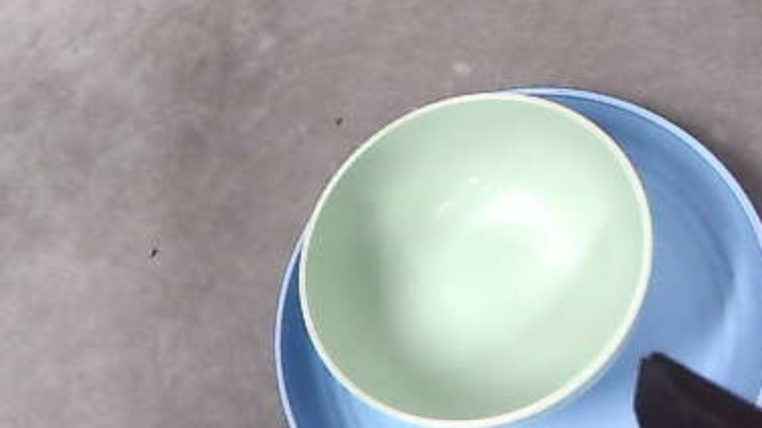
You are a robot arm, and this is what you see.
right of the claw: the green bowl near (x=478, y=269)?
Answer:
Yes.
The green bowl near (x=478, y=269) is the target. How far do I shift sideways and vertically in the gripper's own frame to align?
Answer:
Right 7.4 cm, then down 11.3 cm.
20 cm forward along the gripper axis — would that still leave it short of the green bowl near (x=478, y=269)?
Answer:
Yes.
